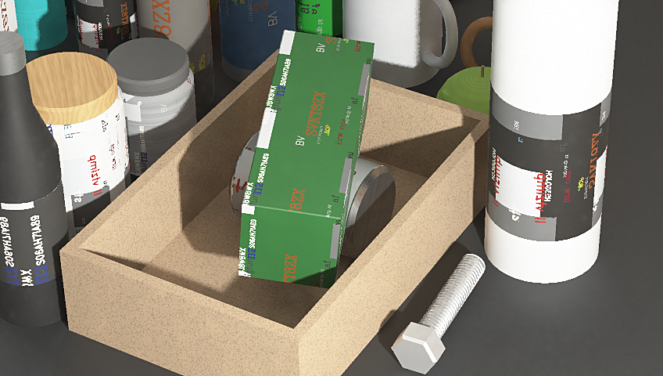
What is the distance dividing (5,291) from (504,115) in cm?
38.7

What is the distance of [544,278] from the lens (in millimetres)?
1561

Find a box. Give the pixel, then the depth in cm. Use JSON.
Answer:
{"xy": [306, 160], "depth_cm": 148.2}

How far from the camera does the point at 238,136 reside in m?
1.652

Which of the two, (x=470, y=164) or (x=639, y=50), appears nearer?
(x=470, y=164)

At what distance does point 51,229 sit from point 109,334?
0.087 metres

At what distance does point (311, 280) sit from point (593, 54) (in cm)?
25.8

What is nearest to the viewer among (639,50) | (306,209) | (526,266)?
(306,209)

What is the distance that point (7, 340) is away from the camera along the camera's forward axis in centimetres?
152.1

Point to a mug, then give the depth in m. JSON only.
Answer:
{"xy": [403, 37], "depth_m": 1.742}

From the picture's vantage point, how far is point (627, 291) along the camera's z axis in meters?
1.554

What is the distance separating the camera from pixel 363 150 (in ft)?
5.535

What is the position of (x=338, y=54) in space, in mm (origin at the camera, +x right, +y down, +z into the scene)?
(5, -101, 1563)

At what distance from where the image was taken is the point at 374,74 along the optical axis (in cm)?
176.8

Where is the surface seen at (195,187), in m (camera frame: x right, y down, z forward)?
(-0.106, 0.000, 1.615)

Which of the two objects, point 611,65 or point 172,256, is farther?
point 172,256

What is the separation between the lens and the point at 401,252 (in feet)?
4.974

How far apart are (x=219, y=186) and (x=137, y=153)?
0.071m

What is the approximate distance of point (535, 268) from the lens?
1.556 m
